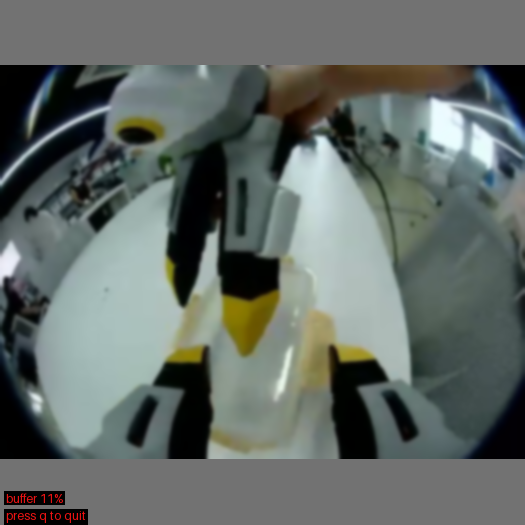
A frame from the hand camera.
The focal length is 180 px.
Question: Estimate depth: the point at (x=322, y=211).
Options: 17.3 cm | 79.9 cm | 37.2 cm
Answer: 37.2 cm

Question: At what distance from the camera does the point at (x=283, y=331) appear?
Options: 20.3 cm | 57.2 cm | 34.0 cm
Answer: 20.3 cm

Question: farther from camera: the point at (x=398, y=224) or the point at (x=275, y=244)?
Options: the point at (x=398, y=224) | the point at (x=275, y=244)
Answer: the point at (x=398, y=224)

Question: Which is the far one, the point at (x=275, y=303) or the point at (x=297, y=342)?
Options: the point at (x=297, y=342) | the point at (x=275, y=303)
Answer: the point at (x=297, y=342)

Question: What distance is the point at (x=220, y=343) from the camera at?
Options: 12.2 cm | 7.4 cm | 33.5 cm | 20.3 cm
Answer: 20.3 cm

